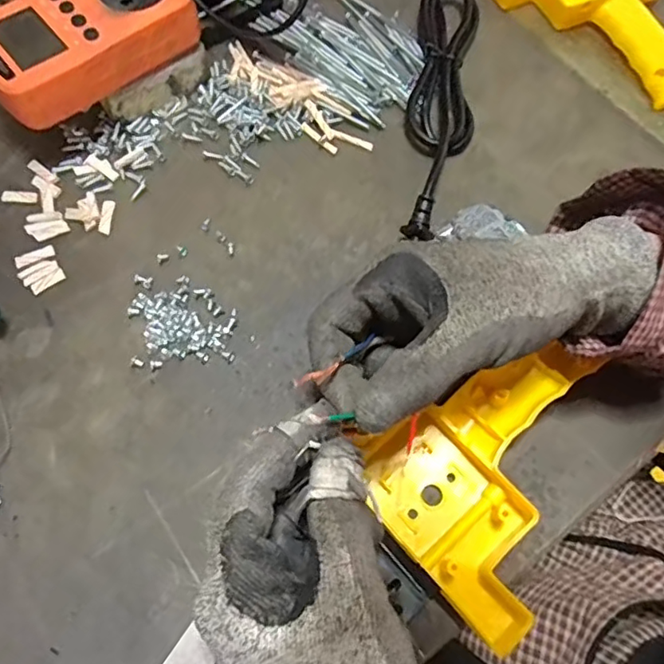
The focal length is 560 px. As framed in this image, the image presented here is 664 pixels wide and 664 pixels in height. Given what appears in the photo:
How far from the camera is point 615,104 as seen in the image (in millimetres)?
400

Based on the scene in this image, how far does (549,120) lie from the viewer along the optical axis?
15.55 inches

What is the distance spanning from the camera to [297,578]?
199mm

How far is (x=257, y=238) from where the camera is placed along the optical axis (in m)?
0.352

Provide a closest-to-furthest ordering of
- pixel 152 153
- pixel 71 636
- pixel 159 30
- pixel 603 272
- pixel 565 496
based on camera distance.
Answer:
pixel 603 272
pixel 71 636
pixel 565 496
pixel 159 30
pixel 152 153

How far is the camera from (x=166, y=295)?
33.2 centimetres

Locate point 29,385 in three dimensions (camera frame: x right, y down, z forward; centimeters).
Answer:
(-16.6, 2.9, 31.3)

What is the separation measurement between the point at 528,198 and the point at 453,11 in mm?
175

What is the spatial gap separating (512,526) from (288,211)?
0.226 meters

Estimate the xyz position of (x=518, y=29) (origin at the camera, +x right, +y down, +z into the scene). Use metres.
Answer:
(0.144, -0.234, 0.427)

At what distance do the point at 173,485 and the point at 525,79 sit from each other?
36.5 centimetres

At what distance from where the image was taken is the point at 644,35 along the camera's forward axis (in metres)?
0.416

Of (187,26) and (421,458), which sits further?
(187,26)

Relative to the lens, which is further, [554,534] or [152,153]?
[152,153]

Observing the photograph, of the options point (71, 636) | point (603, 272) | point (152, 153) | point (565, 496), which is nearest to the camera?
point (603, 272)

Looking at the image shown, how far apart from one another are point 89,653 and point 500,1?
511 millimetres

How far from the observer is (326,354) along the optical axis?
23.8cm

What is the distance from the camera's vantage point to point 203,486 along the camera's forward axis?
29.4cm

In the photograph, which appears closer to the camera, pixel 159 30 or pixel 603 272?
pixel 603 272

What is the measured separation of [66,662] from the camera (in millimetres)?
260

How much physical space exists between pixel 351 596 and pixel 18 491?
7.69 inches

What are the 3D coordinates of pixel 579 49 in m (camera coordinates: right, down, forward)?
(0.189, -0.215, 0.422)
